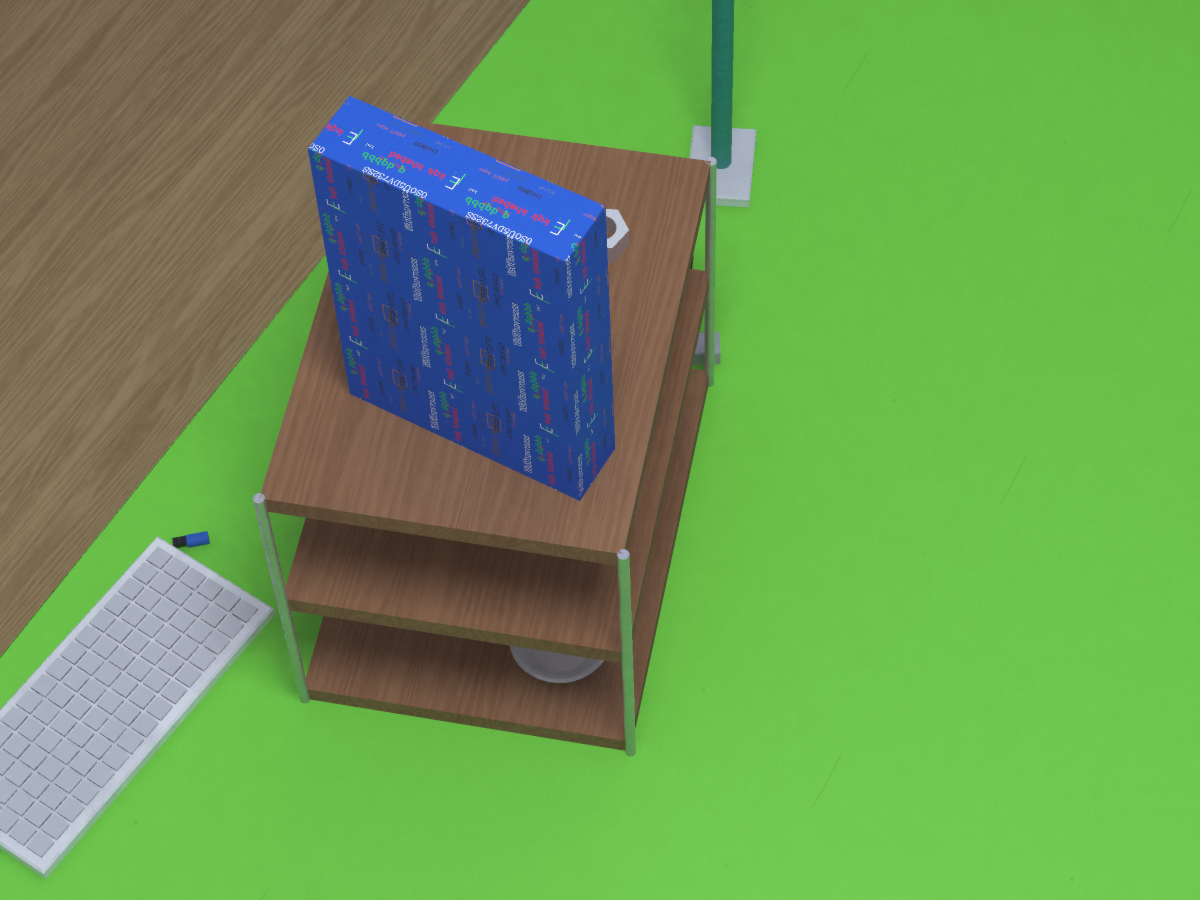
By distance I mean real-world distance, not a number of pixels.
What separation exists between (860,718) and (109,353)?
137.9 centimetres

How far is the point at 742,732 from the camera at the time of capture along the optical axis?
2.455 metres

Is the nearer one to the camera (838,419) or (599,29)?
(838,419)

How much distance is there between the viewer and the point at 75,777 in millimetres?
2429

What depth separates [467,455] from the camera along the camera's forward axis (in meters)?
2.236

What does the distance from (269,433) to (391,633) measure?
24.9 cm

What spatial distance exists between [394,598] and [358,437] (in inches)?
6.30

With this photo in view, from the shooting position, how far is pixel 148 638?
8.215 ft

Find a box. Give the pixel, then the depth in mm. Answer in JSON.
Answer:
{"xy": [468, 295], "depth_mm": 2060}

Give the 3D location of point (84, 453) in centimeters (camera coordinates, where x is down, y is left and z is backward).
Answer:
(0.4, 60.5, -344.7)

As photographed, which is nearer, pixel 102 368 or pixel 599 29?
pixel 599 29

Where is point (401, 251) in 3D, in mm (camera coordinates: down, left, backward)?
(-139, 139, -2061)

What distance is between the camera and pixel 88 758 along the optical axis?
2439mm

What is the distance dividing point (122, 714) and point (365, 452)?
1.254ft

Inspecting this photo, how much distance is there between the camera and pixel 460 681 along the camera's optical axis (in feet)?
8.099

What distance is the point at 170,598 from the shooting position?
2.522m

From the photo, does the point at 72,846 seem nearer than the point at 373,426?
No

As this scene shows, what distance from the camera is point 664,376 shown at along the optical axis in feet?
7.486
